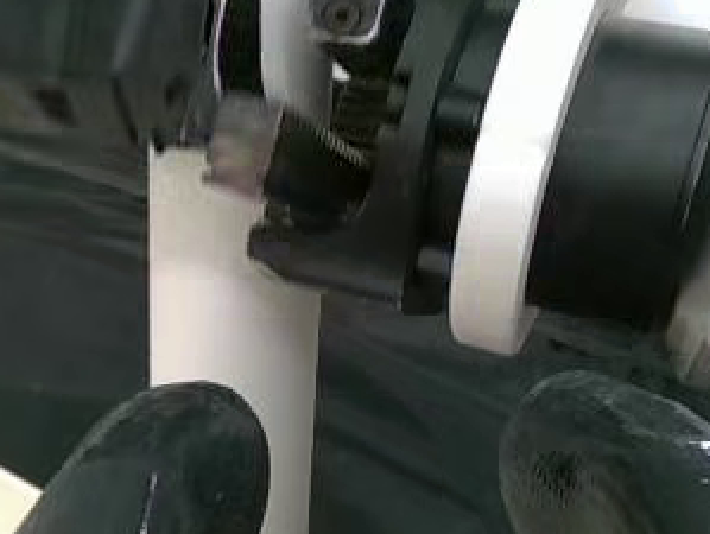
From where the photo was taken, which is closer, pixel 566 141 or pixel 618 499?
pixel 618 499

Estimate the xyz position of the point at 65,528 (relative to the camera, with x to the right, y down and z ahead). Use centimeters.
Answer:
(-2.0, 1.8, 6.5)

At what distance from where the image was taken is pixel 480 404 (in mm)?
408

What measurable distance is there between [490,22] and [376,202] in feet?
0.10

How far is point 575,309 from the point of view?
0.458 ft

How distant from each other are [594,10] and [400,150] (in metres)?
0.03

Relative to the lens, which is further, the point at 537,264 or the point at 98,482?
the point at 537,264

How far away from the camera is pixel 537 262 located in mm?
136

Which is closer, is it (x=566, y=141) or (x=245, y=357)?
(x=566, y=141)

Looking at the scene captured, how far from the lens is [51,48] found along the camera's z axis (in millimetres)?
132

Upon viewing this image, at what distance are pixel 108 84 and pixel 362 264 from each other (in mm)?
45

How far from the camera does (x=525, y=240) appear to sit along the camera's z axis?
128 millimetres

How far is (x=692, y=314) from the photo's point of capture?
129mm

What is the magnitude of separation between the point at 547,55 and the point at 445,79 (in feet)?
0.05

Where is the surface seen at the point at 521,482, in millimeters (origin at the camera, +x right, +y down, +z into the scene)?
(17, 22, 99)

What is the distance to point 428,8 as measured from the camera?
143 mm

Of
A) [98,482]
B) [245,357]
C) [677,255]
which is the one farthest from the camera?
[245,357]

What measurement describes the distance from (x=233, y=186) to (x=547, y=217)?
45mm

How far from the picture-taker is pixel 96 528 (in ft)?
0.21

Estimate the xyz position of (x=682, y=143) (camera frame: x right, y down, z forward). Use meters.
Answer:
(0.042, -0.016, 0.128)

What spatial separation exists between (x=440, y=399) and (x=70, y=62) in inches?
11.75

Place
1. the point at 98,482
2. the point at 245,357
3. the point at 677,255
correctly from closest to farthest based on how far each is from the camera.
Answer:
the point at 98,482 < the point at 677,255 < the point at 245,357

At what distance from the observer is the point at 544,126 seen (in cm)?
12.6
